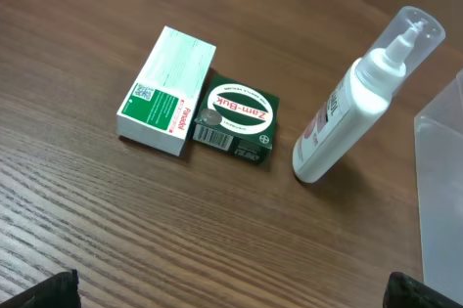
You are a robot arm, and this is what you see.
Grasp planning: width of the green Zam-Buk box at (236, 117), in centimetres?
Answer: 6.4 centimetres.
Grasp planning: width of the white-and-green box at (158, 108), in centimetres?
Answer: 4.9 centimetres.
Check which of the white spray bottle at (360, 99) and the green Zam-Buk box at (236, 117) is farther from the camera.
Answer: The green Zam-Buk box.
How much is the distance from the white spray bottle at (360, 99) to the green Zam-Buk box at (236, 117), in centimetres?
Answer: 9.7 centimetres.
